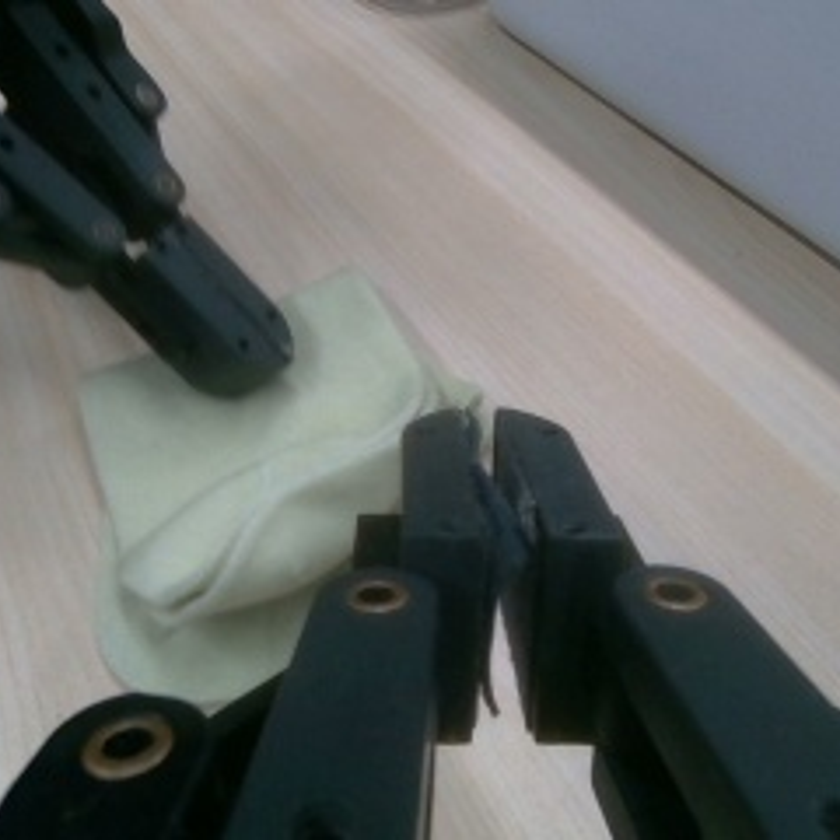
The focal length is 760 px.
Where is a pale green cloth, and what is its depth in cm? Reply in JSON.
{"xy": [243, 481], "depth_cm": 15.5}
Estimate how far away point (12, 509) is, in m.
0.188
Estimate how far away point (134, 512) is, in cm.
18.2
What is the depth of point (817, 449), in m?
0.181
